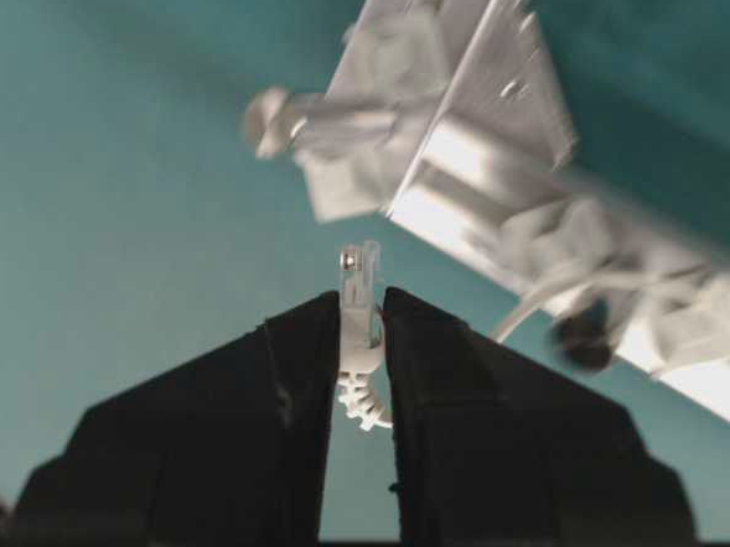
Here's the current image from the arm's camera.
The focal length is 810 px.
Estimate, in the real 3D scene, the distance from pixel (48, 407) to the pale plug at (360, 272). Use a full sentence.

Taking depth into account, pixel (48, 407) and the pale plug at (360, 272) are 20.3 centimetres apart.

Is the pale plug at (360, 272) out past 29 centimetres from the camera?

nope

How far off is pixel (658, 431) from whoever took this picture? Use a full sentence.

As far as I can tell, pixel (658, 431) is 21.3 centimetres from the camera.

How far does pixel (398, 269) lie from the point of view of this shot? Use a full sentence.

Relative to the camera, pixel (398, 269) sits at a depth of 23.9 centimetres.

Pixel (723, 328) and pixel (48, 407): which of them is farther from the lens? Use a full sentence.

Of pixel (723, 328) and pixel (48, 407), the more remote from the camera is pixel (48, 407).

